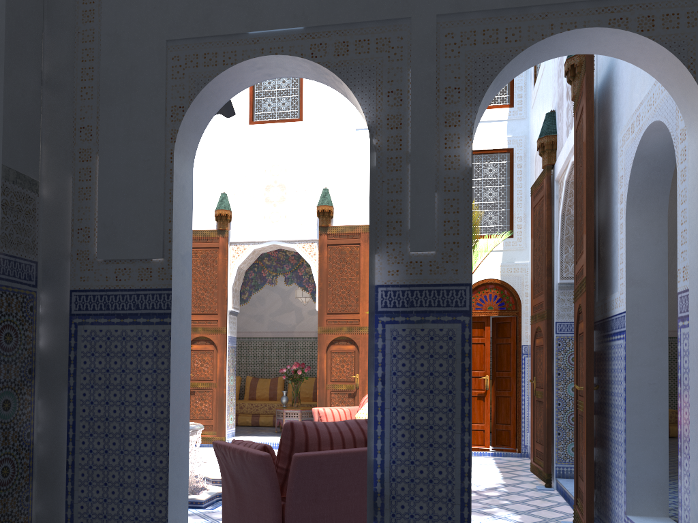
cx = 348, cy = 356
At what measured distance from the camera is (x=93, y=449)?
2.14 meters

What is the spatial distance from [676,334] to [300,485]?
739cm

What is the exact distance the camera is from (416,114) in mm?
1962

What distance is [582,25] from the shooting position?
1885mm

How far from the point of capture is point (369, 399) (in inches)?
72.9

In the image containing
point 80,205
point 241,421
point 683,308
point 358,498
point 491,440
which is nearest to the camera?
point 683,308

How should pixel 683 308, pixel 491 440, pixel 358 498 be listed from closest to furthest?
pixel 683 308 → pixel 358 498 → pixel 491 440

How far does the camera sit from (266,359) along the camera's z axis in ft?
30.4

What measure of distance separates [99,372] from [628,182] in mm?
2387

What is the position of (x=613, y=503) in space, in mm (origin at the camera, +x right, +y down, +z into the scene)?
(1297, 725, 2925)

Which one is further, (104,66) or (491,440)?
(491,440)

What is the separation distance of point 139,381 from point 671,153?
2.39 metres

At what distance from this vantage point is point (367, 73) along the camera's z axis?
2002mm

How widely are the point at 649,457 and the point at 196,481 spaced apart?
3.45 metres

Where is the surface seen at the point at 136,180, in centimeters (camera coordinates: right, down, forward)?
(-76, -63, 213)

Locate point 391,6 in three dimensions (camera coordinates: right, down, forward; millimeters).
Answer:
(142, -1163, 1987)

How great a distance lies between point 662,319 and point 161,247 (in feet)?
7.15

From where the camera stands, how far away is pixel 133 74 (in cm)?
214

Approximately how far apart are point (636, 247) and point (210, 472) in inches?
154

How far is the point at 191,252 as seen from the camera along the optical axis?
82.2 inches

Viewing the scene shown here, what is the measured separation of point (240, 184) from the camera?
6962mm

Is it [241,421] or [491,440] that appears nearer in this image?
[491,440]

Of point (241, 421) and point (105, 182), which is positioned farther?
point (241, 421)
